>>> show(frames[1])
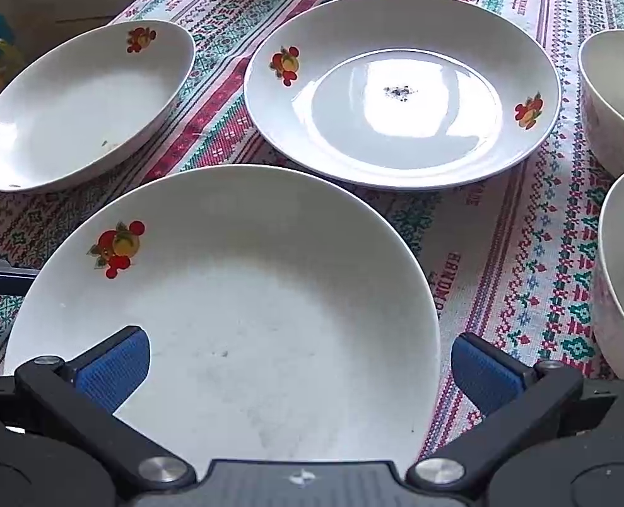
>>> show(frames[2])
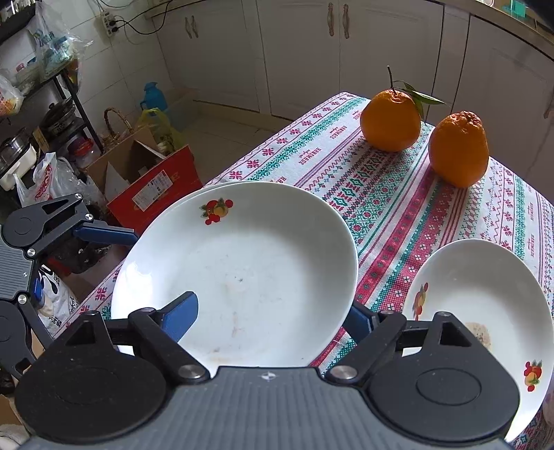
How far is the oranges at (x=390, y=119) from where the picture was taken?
Approximately 10.1 inches.
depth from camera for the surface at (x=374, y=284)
Depth: 8.0 inches.
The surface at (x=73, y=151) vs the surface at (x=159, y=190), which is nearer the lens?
It's the surface at (x=159, y=190).
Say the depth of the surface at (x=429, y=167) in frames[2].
Approximately 10.9 inches.
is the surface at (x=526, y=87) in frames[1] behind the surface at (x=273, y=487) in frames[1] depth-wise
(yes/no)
Yes
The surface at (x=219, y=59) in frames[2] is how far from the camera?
The depth is 44.2 inches.
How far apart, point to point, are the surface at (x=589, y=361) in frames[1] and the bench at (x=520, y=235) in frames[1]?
My estimate is 2.8 inches.
